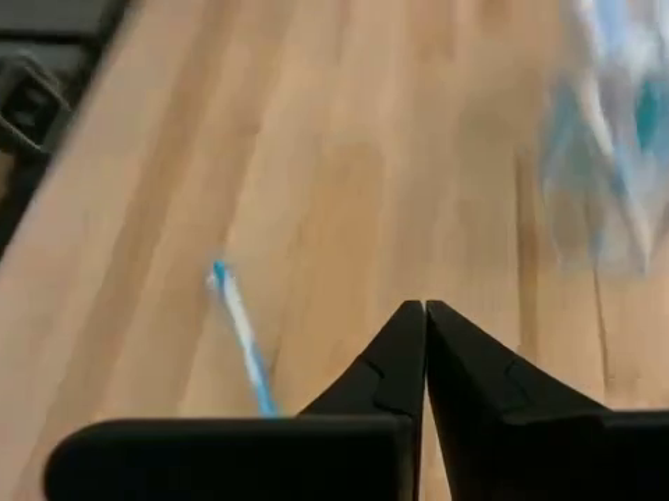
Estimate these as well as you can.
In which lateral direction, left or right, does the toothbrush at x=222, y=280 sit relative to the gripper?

Left

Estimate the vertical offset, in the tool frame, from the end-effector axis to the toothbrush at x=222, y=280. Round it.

2 inches down

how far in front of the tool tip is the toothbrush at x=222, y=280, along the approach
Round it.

About 6 inches

